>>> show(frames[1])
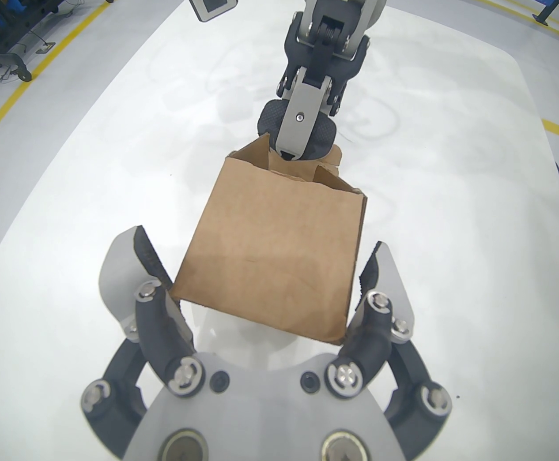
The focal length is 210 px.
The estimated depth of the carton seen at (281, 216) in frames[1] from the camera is 10.4 cm.
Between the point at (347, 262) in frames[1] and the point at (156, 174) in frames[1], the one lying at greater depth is the point at (156, 174) in frames[1].
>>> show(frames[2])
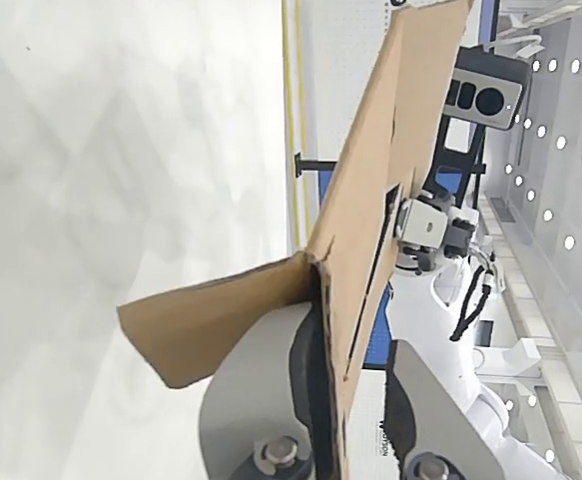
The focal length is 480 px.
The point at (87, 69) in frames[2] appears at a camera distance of 28.0 cm.
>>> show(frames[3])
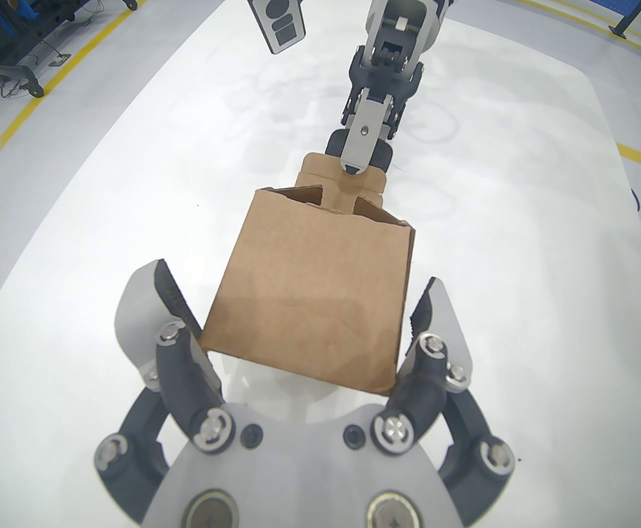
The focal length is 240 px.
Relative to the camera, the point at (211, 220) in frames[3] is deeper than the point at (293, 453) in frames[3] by 15.1 cm.
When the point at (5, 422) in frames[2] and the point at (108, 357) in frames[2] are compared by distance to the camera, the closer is the point at (5, 422) in frames[2].
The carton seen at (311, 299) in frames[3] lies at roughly 10.1 cm from the camera.
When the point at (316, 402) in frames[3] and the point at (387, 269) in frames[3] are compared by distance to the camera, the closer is the point at (387, 269) in frames[3].
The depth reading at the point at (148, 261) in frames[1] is 8.6 cm.
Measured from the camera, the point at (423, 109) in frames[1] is 26.8 cm away.
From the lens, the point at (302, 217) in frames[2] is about 330.7 cm away.
